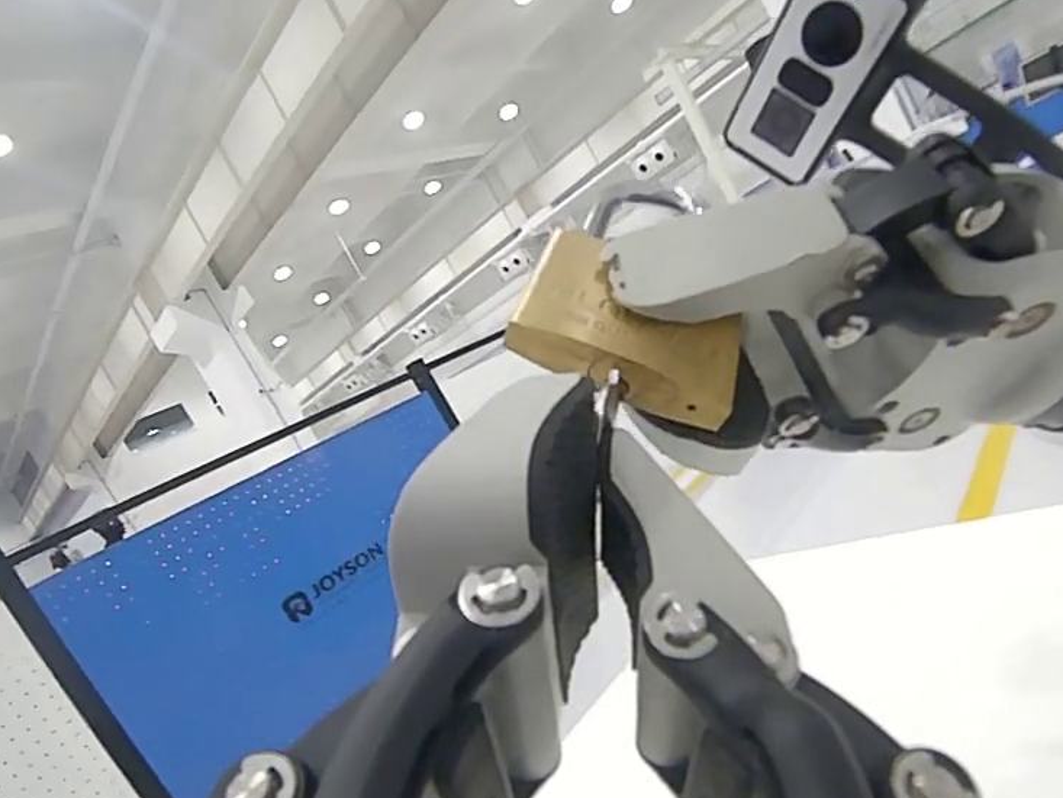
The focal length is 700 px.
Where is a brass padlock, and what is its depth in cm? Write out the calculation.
Pixel: (677, 373)
Endpoints: (529, 282), (734, 382)
Size in pixels = sqrt((734 - 529)**2 + (382 - 282)**2) = 228 px
Actual size ~ 4.6 cm
Distance from the camera = focal length * actual size / size in pixels = 700 * 4.6 / 228 = 14.1 cm
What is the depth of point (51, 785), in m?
1.648
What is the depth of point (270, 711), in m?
2.053
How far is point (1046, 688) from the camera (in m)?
0.428
